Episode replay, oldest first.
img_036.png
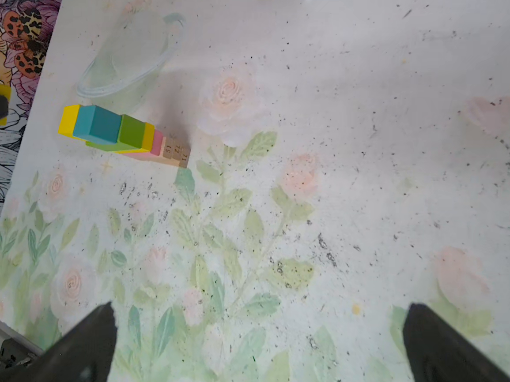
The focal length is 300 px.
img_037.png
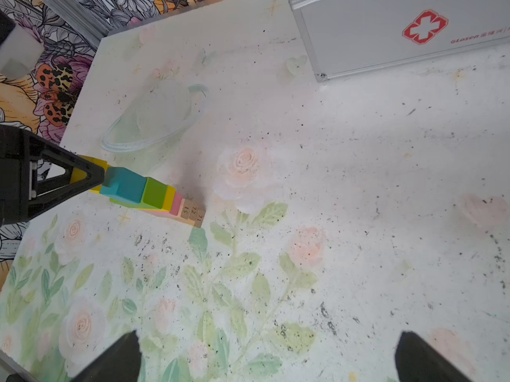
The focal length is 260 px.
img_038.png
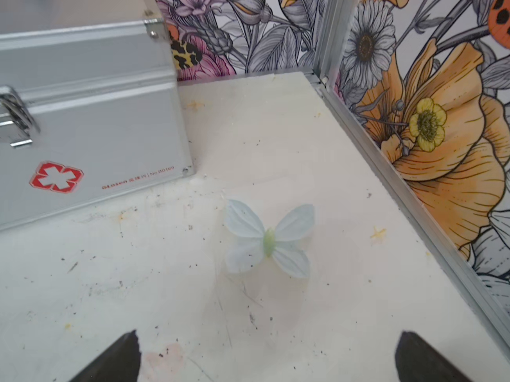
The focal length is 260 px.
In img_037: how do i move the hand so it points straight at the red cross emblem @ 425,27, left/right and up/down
Right: 16.7 centimeters, up: 11.3 centimeters

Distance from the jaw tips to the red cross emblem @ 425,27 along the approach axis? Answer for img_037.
Approx. 25.7 centimeters

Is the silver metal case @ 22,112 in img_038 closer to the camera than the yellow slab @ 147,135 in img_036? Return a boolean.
True

